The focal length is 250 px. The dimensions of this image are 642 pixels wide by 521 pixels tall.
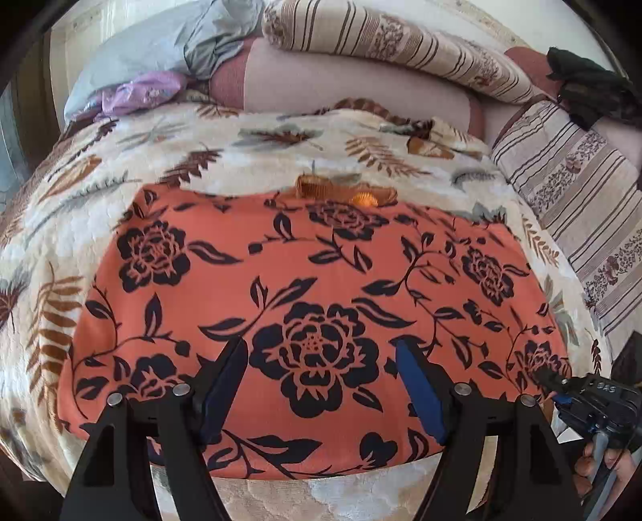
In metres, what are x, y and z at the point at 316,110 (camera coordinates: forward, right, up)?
(0.495, -0.009, 0.395)

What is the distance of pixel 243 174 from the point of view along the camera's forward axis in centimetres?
29.2

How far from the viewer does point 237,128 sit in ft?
1.269

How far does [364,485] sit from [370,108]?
0.642m

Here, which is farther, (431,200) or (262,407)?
(431,200)

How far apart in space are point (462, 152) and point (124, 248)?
724 millimetres

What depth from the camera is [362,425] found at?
121 millimetres

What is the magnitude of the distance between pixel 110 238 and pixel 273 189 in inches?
8.13

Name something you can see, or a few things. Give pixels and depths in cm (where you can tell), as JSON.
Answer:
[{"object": "orange garment", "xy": [321, 280], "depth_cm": 17.8}, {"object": "purple cloth", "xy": [141, 89]}, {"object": "black cloth", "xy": [590, 88]}, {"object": "striped cushion", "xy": [573, 192]}, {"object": "leaf-patterned blanket", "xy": [281, 148], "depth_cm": 35.0}, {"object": "grey-blue cloth", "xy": [160, 45]}]

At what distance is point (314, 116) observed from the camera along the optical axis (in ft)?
1.557

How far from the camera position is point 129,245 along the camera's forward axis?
169mm

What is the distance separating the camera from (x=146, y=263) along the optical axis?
165 mm

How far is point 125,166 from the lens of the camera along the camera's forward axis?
0.272m

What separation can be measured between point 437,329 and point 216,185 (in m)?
0.286

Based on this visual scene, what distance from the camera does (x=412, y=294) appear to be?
18.5 centimetres

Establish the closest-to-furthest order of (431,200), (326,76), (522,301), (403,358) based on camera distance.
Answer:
(403,358), (522,301), (431,200), (326,76)

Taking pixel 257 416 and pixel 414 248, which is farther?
pixel 414 248

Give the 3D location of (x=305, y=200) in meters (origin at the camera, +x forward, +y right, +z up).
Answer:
(0.243, -0.015, 0.076)
